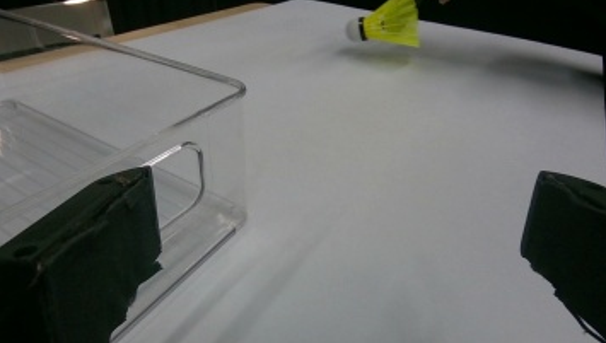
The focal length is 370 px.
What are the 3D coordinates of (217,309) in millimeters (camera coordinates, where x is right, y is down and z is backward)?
(-38, 61, -164)

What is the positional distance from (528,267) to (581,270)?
0.140m

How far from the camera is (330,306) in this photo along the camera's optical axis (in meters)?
0.169

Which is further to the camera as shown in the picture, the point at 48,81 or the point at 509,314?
the point at 48,81

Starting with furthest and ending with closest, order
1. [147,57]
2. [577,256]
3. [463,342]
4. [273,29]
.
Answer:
1. [273,29]
2. [147,57]
3. [463,342]
4. [577,256]

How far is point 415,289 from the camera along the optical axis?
0.179 metres

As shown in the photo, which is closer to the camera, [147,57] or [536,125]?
[147,57]

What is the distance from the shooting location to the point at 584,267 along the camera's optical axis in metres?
0.072

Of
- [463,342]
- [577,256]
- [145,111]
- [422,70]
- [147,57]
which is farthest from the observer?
[422,70]

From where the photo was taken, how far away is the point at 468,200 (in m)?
0.236

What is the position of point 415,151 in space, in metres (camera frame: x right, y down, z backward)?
(0.086, -0.016, -0.282)

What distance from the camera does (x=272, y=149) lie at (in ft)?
0.888

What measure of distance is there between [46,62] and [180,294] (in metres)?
0.193

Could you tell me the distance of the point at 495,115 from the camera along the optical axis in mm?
340

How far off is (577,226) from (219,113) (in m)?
0.123

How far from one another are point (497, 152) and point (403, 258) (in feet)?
0.483

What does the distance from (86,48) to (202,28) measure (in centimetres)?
31.0

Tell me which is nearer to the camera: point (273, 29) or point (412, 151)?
point (412, 151)

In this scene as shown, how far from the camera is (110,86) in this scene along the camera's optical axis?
0.223 meters

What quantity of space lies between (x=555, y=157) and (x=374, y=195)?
0.161m

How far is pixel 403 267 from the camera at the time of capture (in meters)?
0.190

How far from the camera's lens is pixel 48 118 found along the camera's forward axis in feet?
0.940

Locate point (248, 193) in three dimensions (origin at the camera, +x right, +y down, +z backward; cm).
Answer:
(-3.4, 1.4, -22.9)
